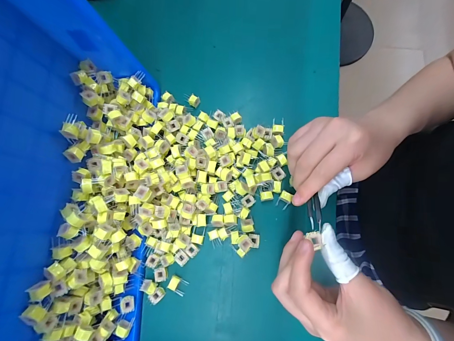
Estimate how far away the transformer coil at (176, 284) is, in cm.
28.9
